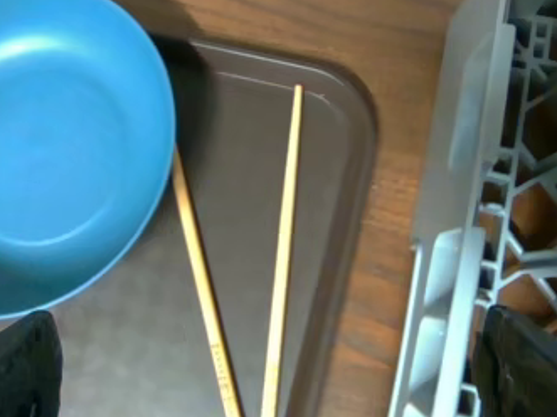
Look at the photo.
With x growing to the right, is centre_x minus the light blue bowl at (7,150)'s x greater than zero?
Yes
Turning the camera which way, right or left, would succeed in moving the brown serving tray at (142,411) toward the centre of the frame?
Left
